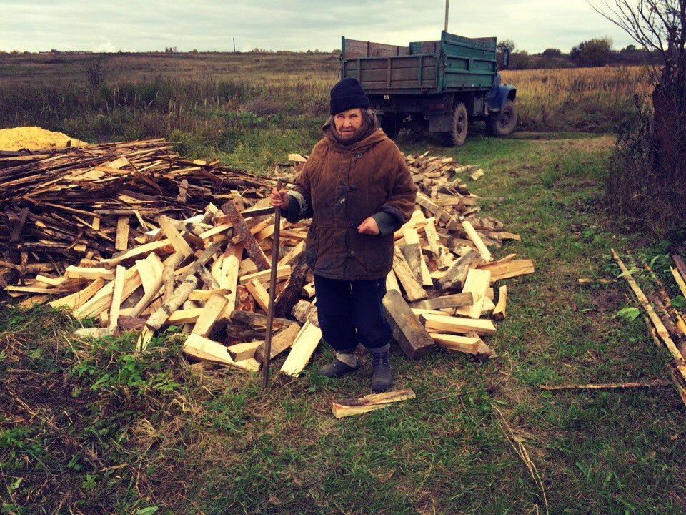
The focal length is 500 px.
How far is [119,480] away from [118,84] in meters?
16.6

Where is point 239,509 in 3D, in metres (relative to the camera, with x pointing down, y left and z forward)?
(1.32, 0.54, 2.62)

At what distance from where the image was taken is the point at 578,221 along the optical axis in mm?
6512

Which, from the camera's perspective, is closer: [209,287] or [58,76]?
[209,287]

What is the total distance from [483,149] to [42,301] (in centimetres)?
1076

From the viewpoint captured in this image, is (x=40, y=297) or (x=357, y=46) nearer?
(x=40, y=297)

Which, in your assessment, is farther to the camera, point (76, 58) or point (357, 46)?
point (76, 58)

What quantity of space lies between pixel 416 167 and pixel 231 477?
799cm

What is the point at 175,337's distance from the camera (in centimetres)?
398

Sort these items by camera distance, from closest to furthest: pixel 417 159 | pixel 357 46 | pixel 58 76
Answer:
pixel 417 159
pixel 357 46
pixel 58 76

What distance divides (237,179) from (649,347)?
5120mm

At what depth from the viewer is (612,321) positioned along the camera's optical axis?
14.3 ft

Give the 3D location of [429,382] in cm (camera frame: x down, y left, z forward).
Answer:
(91, -63, 364)

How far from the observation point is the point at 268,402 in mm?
3406

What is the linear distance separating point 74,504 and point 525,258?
486 cm

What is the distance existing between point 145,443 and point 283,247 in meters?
2.55

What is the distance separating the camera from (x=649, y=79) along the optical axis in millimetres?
6320

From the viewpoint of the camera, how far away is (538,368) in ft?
12.6

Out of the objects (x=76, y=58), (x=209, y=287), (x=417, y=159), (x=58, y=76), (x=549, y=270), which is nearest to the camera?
(x=209, y=287)

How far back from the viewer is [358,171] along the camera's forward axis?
9.87 ft

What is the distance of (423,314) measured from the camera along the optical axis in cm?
427

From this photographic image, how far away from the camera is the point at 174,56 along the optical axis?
5422 cm

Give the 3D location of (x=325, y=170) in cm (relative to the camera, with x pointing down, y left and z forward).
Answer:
(-54, 11, 309)
